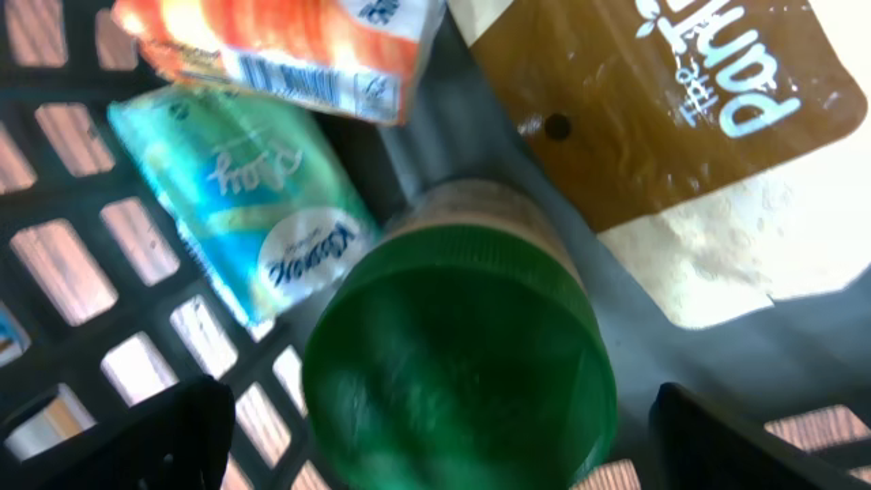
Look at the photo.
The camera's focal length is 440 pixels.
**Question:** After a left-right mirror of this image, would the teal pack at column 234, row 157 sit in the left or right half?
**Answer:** right

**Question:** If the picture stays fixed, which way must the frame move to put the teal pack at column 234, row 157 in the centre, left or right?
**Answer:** left

